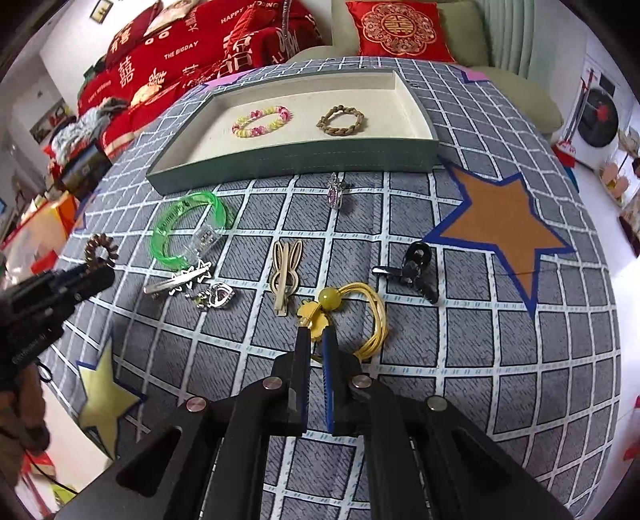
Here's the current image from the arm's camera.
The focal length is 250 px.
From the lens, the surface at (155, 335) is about 0.157 metres away.
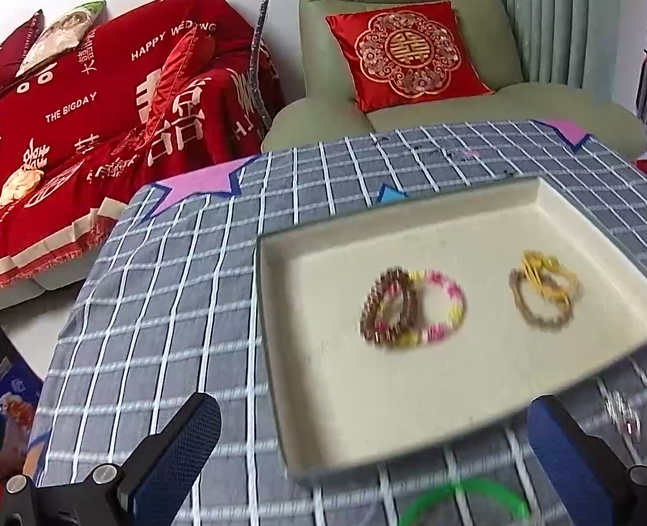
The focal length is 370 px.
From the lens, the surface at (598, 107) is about 0.699 metres away.
